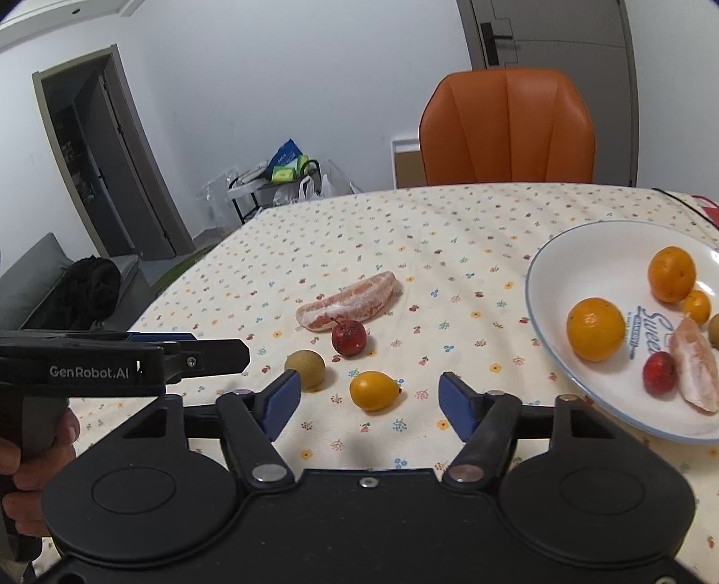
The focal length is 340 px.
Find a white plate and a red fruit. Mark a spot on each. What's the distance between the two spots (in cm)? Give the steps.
White plate: at (602, 260), depth ~ 22.2 cm
Red fruit: at (348, 335), depth ~ 23.3 cm
Difference across the image ~ 21.1 cm
Depth difference = 23.3 - 22.2 = 1.1 cm
Straight-line distance = sqrt(difference across the image**2 + depth difference**2) = sqrt(21.1**2 + 1.1**2) = 21.1 cm
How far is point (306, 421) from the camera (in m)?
0.20
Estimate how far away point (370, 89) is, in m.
1.60
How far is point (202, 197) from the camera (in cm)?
238.4
